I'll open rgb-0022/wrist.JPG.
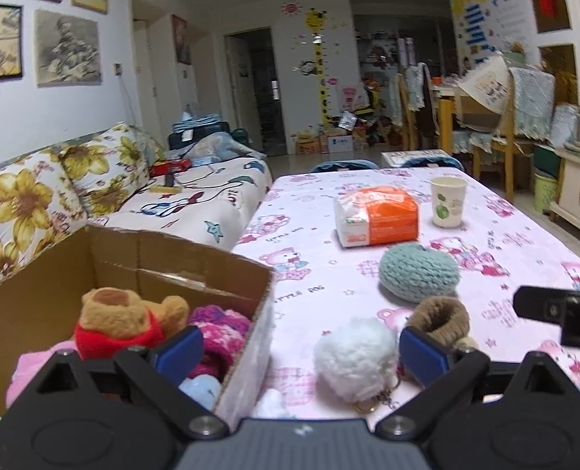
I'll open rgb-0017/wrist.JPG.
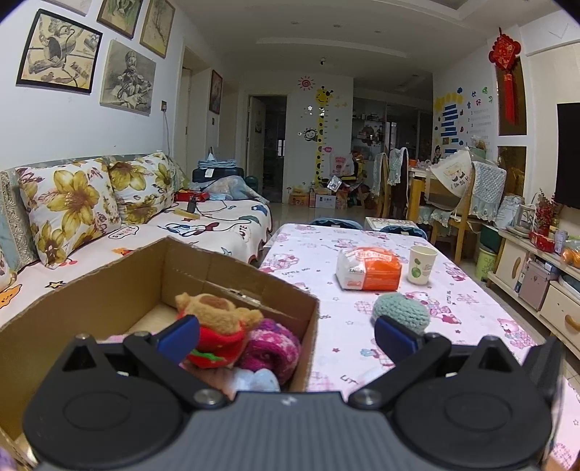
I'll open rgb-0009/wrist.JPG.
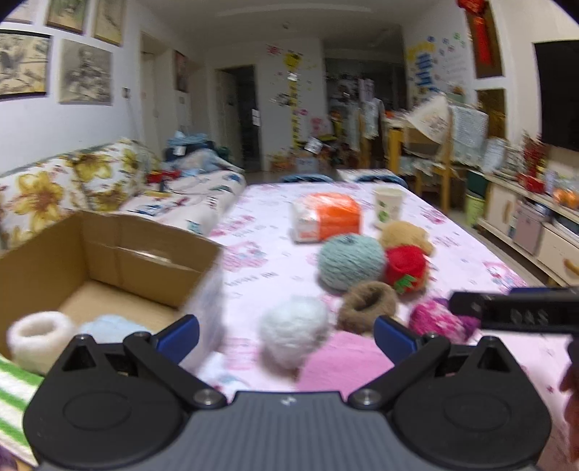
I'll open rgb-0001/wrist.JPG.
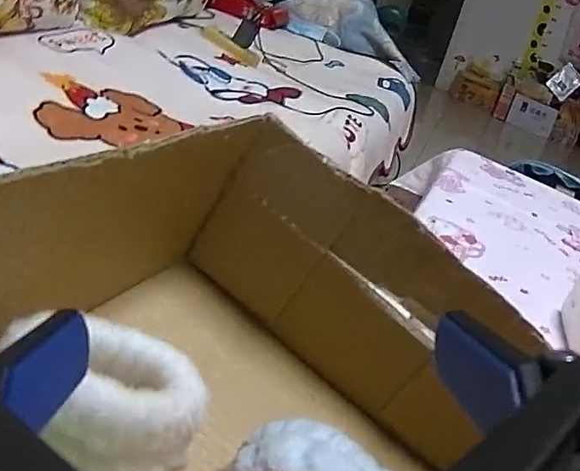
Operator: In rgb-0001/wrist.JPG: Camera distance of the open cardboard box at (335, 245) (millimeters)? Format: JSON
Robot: {"result_mm": 317}
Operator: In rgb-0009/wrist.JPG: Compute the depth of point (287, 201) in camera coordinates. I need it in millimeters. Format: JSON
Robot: {"result_mm": 751}
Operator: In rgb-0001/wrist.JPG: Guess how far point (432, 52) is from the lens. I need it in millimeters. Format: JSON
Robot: {"result_mm": 4714}
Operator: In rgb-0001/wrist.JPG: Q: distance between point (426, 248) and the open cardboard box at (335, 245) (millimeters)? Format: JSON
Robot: {"result_mm": 45}
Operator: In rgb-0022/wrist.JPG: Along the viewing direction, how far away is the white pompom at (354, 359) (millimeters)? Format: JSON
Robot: {"result_mm": 221}
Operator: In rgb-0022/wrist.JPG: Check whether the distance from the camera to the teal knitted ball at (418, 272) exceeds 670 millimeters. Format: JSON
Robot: {"result": false}
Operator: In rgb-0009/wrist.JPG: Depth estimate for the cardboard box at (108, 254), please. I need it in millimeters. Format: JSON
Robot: {"result_mm": 271}
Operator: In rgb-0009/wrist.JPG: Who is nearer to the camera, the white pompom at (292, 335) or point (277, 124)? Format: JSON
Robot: {"result": "white pompom at (292, 335)"}
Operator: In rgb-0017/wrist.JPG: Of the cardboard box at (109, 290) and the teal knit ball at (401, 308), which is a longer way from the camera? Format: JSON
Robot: {"result": "teal knit ball"}
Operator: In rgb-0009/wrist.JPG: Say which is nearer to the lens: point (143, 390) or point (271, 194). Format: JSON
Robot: {"result": "point (143, 390)"}
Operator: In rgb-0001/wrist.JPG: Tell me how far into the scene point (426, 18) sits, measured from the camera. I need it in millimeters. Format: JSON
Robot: {"result_mm": 4872}
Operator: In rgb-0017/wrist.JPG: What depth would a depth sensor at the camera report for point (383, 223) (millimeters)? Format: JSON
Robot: {"result_mm": 1192}
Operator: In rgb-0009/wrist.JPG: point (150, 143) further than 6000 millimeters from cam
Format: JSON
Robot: {"result": false}
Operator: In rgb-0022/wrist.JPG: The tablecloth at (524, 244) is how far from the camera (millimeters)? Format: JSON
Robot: {"result_mm": 422}
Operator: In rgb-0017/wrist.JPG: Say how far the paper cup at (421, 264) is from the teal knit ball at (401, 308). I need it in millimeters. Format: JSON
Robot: {"result_mm": 224}
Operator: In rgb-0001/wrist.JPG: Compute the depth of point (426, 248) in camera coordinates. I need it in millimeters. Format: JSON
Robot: {"result_mm": 306}
